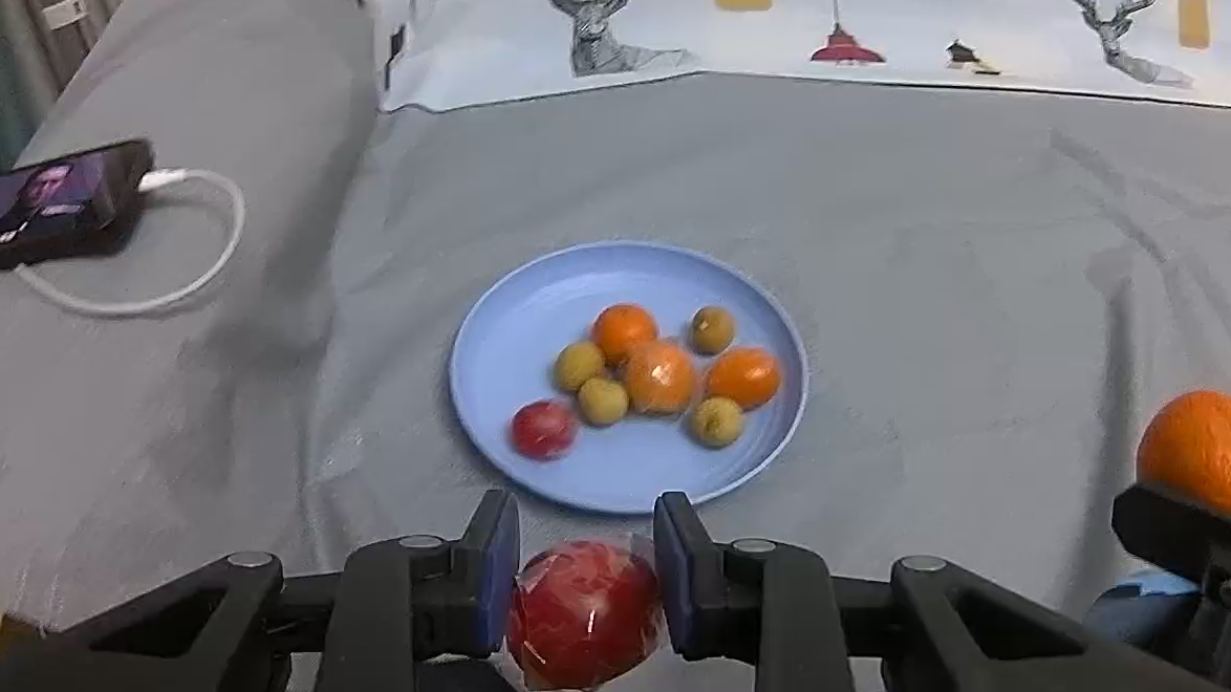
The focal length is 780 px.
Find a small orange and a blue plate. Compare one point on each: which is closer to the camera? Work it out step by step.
Small orange: at (1203, 446), depth ≈ 13.3 cm
Blue plate: at (551, 299), depth ≈ 48.7 cm
Compare the depths: 13.3 < 48.7
Answer: small orange
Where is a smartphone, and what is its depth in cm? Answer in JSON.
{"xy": [73, 204], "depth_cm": 30.2}
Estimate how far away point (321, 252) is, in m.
0.470
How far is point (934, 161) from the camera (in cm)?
60.2
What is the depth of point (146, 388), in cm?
27.2
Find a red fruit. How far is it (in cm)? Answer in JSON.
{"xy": [586, 602], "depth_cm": 12.3}
